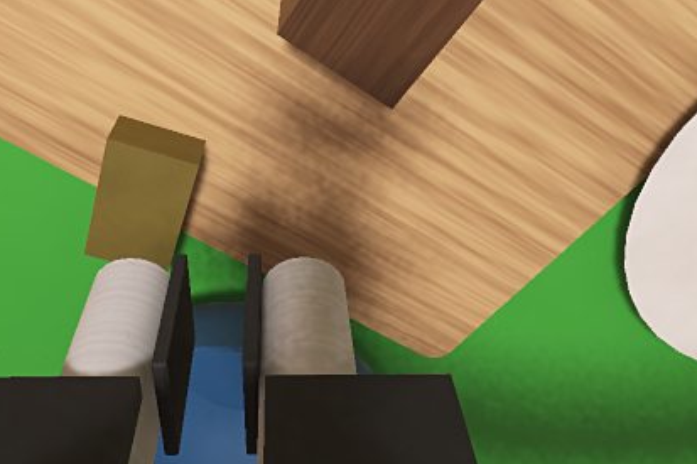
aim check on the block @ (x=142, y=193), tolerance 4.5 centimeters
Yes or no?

No

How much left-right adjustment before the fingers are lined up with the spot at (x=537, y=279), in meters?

Probably 0.155 meters right.

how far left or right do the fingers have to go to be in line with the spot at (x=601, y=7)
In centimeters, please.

15.0 centimeters right.

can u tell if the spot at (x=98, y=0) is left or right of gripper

Hmm, left.

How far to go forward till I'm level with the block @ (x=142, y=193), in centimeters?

Approx. 18.5 centimeters.

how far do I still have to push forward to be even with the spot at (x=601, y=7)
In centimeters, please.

20.1 centimeters or so.

